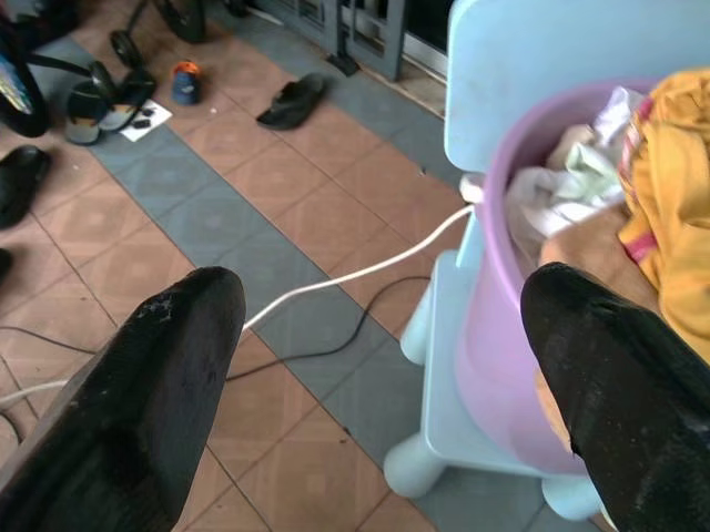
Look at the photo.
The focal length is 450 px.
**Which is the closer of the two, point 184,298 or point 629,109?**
point 184,298

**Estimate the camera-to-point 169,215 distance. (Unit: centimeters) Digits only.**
101.7

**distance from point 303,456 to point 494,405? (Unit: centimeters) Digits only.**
46.6

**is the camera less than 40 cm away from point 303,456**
No

